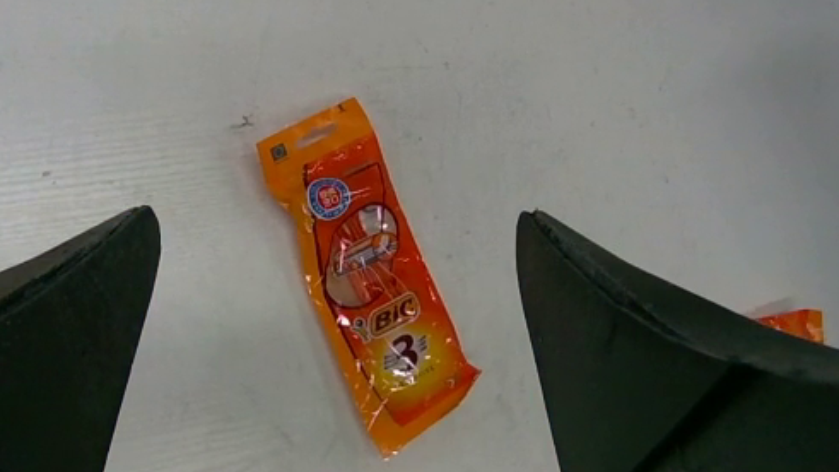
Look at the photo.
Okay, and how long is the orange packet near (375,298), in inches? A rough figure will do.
About 7 in
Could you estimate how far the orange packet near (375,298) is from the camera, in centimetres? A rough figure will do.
About 37 cm
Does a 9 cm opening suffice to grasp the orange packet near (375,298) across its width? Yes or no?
Yes
